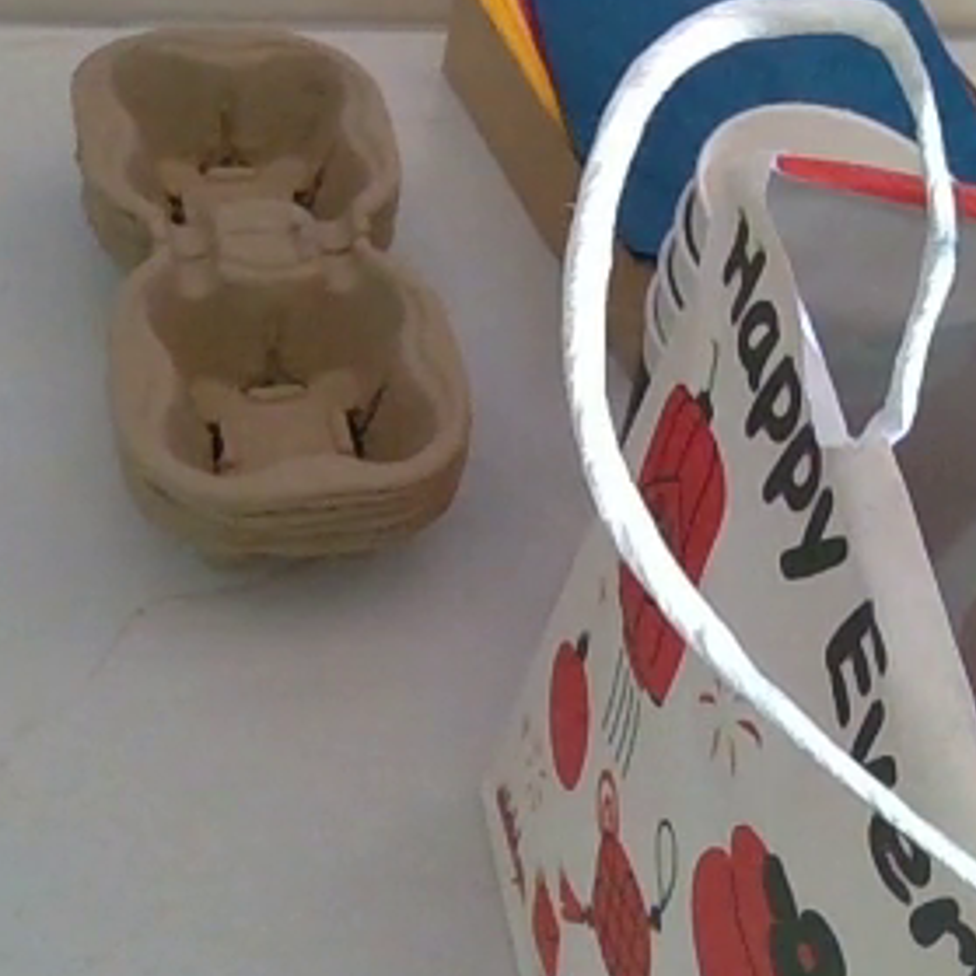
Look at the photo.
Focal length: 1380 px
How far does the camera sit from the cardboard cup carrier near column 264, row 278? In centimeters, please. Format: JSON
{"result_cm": 44.1}
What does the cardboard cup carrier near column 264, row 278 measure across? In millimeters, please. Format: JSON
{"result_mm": 93}
